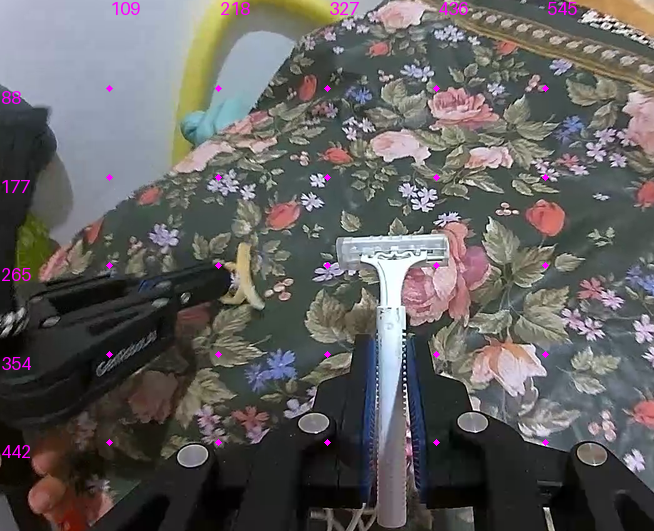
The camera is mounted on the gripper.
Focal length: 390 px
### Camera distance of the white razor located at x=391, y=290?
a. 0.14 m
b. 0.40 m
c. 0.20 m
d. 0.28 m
a

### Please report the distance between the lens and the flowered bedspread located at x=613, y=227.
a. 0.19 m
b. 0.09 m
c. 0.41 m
a

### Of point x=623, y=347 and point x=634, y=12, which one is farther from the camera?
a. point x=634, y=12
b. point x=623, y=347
a

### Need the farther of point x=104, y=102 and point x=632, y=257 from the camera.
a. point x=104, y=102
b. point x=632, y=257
a

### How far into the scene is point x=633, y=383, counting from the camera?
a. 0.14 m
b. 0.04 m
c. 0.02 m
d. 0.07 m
a

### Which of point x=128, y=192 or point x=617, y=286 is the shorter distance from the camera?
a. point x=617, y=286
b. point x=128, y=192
a

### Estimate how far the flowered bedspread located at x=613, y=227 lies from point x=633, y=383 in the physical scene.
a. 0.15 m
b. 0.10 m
b

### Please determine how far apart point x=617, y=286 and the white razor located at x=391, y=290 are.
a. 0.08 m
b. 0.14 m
b

